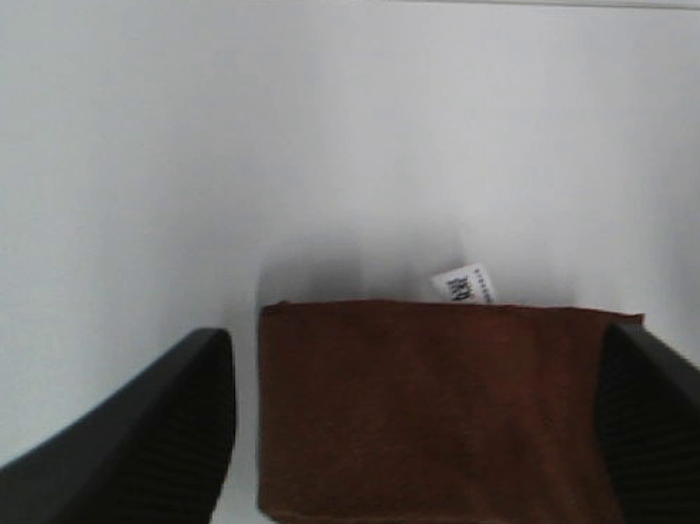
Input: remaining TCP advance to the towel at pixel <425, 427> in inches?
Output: 4.2
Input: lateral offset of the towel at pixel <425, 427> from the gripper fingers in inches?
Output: right 0.2
